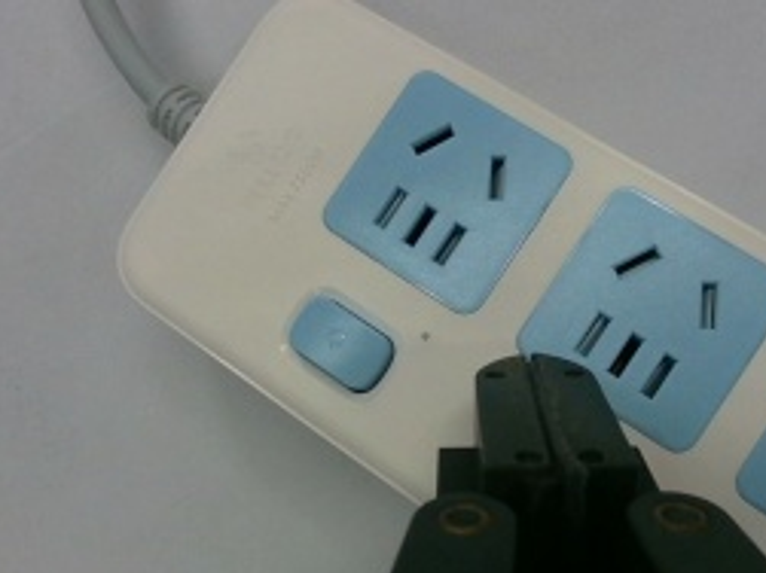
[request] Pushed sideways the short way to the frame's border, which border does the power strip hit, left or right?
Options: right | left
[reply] left
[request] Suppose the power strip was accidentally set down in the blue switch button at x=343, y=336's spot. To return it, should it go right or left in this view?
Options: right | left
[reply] left
